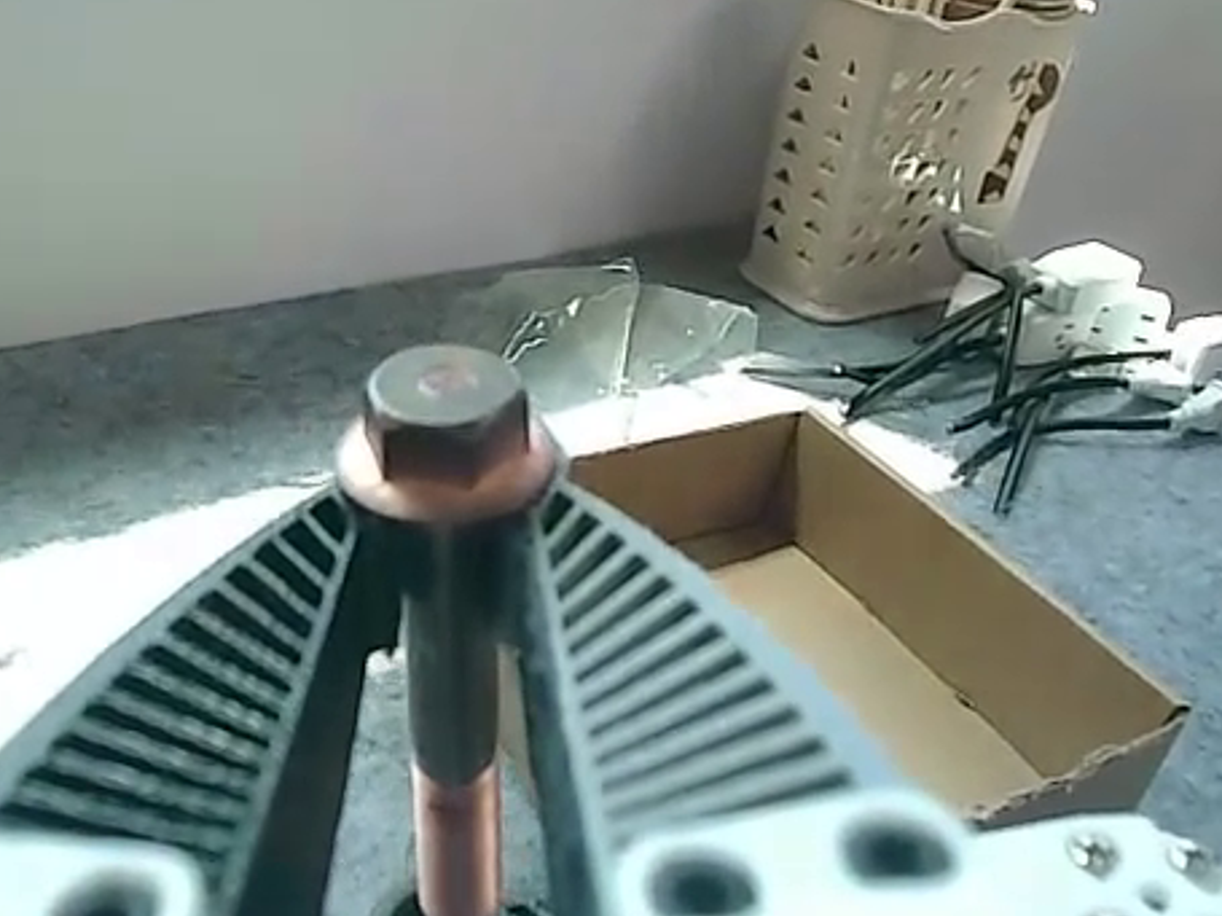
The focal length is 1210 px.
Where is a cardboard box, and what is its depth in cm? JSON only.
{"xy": [995, 699], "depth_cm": 35.9}
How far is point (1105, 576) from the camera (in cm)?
47.0
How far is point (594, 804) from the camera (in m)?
0.083
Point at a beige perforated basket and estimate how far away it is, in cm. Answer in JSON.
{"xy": [911, 127], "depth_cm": 58.1}
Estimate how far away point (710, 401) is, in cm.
55.5
